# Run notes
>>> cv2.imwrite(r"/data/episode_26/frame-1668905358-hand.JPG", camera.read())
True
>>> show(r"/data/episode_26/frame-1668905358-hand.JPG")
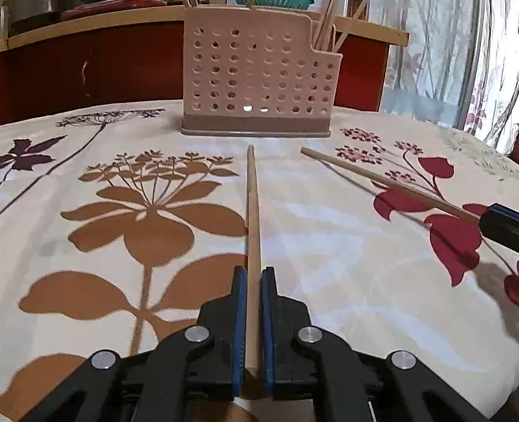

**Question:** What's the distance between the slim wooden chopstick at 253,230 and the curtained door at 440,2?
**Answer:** 1729 mm.

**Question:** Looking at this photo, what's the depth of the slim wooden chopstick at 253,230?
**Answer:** 171 mm.

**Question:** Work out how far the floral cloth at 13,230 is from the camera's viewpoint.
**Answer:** 156 mm.

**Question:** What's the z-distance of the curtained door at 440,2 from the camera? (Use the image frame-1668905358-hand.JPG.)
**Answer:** 1073 mm.

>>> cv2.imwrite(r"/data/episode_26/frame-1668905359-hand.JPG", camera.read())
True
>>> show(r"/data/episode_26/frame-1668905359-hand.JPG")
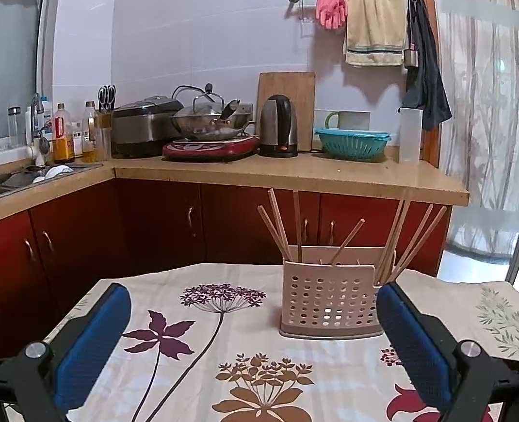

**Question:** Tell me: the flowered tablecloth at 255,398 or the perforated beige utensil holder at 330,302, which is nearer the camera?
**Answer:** The flowered tablecloth.

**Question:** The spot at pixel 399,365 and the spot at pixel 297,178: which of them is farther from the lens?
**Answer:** The spot at pixel 297,178.

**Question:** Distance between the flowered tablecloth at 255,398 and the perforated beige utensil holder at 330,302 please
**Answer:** 186 mm.

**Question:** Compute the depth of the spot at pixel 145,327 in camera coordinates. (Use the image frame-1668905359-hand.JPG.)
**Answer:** 480 mm.

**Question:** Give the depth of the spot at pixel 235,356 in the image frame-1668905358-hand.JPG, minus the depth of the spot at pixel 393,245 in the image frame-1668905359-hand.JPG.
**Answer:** -383 mm.

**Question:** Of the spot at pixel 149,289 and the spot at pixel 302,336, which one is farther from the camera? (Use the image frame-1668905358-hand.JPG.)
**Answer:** The spot at pixel 149,289.

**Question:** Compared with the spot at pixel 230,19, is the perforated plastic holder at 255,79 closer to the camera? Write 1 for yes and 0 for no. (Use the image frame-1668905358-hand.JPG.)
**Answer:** 0

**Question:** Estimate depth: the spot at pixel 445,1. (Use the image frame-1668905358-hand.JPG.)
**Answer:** 1064 mm.

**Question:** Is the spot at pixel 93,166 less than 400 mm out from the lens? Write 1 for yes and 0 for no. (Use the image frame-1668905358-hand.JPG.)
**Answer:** 1

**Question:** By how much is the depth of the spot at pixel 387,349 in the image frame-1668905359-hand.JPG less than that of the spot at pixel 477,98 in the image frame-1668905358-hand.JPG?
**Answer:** 889 mm.

